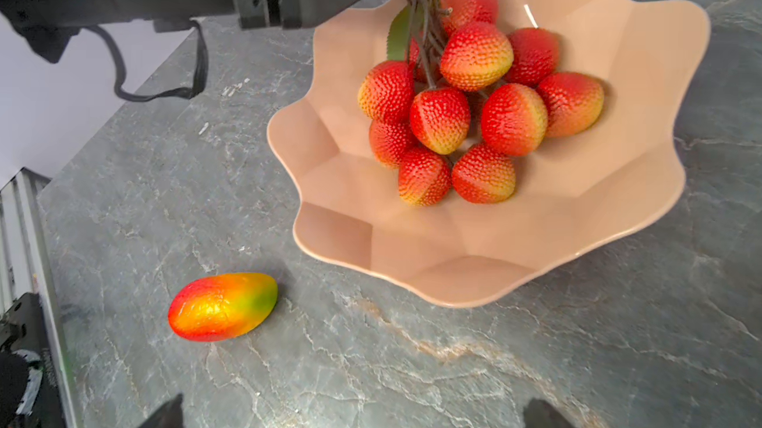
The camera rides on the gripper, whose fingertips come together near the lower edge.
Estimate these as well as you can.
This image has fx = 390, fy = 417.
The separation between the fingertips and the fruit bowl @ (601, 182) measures 19.0 cm.
